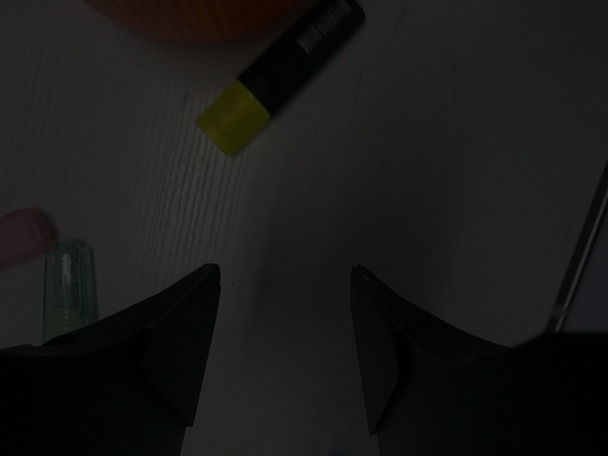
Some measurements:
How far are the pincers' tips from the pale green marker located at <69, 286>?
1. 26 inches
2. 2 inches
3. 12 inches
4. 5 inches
4
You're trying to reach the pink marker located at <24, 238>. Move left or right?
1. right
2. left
2
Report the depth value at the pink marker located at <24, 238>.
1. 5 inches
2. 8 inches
2
